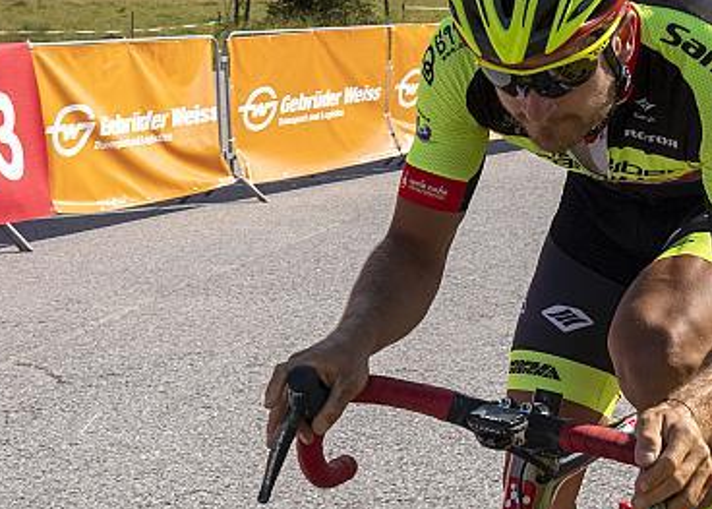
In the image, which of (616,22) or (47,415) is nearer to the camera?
(616,22)

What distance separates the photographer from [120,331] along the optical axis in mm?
8829

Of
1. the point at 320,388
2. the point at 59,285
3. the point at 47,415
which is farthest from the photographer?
the point at 59,285

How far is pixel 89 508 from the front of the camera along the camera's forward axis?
229 inches

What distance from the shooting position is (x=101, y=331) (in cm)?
884

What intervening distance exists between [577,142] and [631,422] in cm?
55

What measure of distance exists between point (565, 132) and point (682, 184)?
35.9 inches

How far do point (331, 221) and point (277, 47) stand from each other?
2222 millimetres

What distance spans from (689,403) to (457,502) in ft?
10.4

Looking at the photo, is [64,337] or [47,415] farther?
[64,337]

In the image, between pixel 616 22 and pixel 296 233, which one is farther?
pixel 296 233

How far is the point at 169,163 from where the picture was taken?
13221 mm

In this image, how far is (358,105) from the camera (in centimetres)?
1542

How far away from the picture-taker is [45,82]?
468 inches

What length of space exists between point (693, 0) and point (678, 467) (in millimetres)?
1449

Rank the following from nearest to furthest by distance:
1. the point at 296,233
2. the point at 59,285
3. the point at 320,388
1. the point at 320,388
2. the point at 59,285
3. the point at 296,233

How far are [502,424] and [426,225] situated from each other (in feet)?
2.63

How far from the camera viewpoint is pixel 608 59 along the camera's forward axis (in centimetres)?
305

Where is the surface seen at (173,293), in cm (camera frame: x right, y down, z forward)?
(-110, 23, 991)

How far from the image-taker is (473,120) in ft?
11.2

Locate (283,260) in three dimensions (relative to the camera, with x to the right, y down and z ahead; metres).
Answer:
(-0.48, 0.04, 10.94)

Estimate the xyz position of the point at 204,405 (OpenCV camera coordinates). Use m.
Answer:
(-0.66, 0.66, 7.18)

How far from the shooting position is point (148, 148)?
42.6ft
